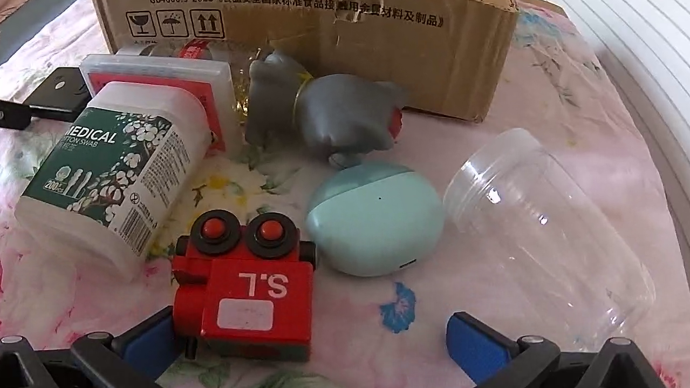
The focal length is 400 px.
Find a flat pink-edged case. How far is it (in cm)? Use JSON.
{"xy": [159, 77], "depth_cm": 16.9}
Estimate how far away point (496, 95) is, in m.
0.240
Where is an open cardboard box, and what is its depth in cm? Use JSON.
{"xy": [311, 13], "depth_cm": 18.6}
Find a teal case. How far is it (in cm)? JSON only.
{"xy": [375, 218], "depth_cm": 15.7}
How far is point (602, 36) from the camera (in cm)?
40.6
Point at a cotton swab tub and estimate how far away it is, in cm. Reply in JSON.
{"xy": [116, 169], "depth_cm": 14.3}
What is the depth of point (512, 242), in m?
0.173
